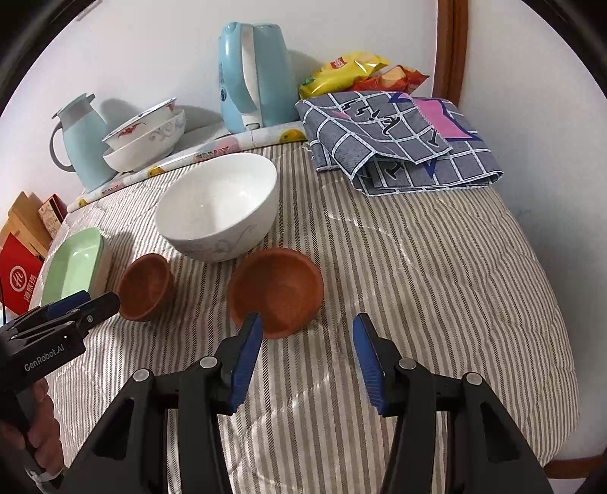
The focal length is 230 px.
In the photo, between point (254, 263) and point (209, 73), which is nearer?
point (254, 263)

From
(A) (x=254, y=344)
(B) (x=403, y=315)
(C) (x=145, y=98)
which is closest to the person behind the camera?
(A) (x=254, y=344)

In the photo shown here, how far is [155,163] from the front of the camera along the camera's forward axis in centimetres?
32.5

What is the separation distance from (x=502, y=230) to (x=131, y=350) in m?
0.44

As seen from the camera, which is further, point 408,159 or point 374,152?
point 408,159

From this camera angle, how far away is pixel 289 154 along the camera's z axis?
0.32 metres

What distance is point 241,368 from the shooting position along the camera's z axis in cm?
7.8

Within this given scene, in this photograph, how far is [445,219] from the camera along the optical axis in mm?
227

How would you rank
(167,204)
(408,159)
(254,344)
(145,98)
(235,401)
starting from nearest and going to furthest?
(235,401) < (254,344) < (167,204) < (408,159) < (145,98)

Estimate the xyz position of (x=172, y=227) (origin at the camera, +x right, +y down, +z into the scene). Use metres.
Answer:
(-0.128, -0.030, 0.191)

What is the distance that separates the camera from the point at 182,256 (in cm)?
22.7

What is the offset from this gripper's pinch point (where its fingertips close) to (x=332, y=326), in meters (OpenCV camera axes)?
(0.017, 0.016, 0.047)

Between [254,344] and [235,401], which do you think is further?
[254,344]

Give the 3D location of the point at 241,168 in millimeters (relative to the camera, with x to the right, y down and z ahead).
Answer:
(-71, -96, 226)

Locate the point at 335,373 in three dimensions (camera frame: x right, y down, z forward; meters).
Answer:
(0.019, 0.083, 0.155)

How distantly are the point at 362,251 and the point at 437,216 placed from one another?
0.11 m

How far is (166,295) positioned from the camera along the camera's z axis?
0.17 meters

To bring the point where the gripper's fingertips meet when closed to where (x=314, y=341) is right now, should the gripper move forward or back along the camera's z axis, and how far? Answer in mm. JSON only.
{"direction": "forward", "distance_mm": 41}

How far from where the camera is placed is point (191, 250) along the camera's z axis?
0.17 m

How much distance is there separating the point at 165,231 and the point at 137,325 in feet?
0.34

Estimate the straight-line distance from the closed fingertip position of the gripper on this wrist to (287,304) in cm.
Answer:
4.6

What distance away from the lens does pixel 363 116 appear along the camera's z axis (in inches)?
10.70

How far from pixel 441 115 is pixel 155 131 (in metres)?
0.46

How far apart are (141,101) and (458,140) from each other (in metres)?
0.65

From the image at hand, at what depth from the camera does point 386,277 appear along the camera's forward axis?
0.20 meters

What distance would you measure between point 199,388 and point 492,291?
0.24 metres

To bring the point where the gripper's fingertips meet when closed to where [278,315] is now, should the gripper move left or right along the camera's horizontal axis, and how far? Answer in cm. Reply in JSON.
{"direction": "left", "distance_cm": 2.3}
